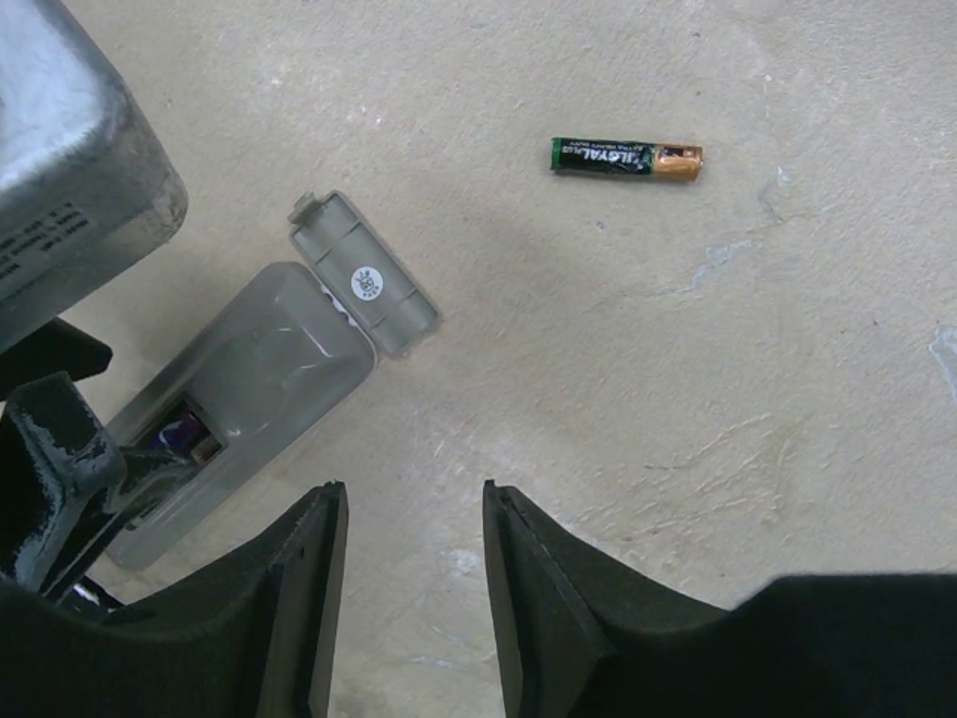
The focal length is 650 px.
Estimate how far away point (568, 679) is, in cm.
6.7
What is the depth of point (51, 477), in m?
0.110
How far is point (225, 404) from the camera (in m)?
0.217
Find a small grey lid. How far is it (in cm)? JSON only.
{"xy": [361, 272], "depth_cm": 22.0}
